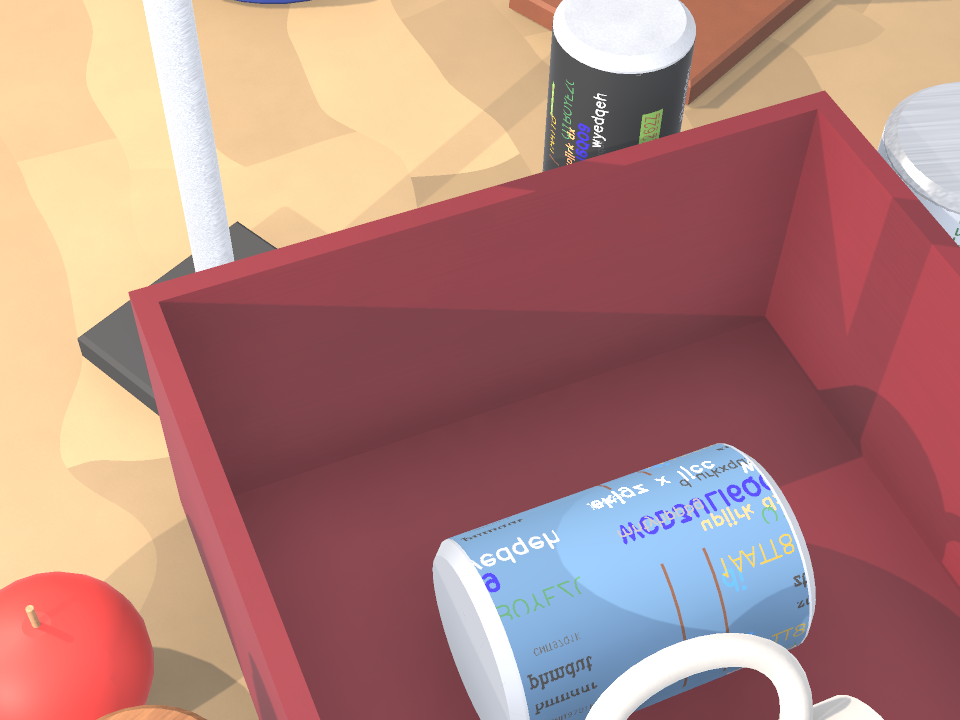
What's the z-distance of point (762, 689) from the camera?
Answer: Its depth is about 520 millimetres.
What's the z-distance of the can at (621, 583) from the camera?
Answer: Its depth is about 464 millimetres.
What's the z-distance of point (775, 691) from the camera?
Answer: Its depth is about 520 millimetres.
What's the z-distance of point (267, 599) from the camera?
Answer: Its depth is about 406 millimetres.
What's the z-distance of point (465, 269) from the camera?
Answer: Its depth is about 524 millimetres.
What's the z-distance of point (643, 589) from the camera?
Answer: Its depth is about 464 millimetres.
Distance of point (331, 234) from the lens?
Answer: Its depth is about 494 millimetres.
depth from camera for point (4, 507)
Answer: About 566 millimetres from the camera.
